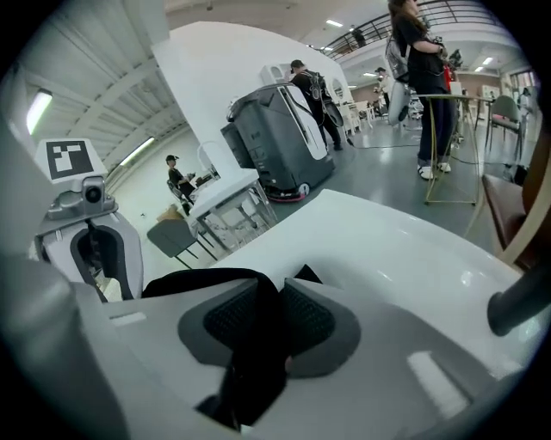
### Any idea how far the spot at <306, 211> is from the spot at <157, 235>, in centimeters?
146.0 centimetres

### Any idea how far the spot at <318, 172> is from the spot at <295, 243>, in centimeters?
122.9 centimetres

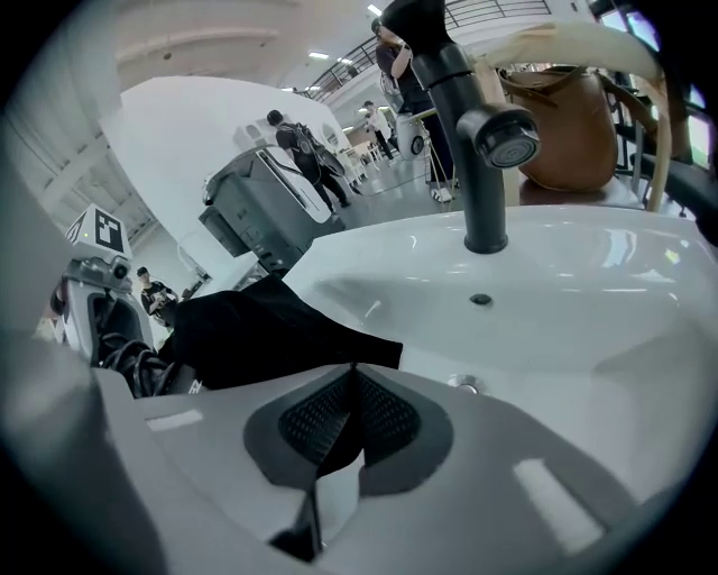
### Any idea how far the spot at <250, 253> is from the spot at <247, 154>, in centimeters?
78.5 centimetres

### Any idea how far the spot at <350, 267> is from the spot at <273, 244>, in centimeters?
117.8 centimetres

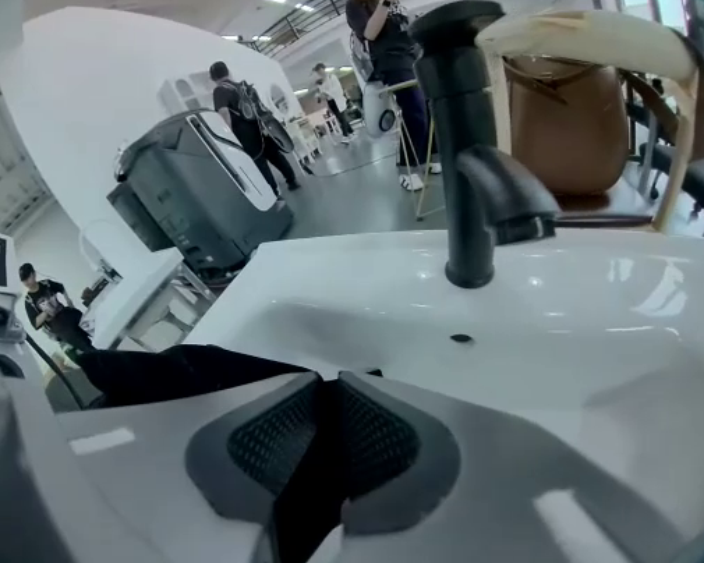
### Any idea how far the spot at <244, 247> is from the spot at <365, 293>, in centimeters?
118.9 centimetres

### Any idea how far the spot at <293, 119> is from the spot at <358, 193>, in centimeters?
264.2 centimetres

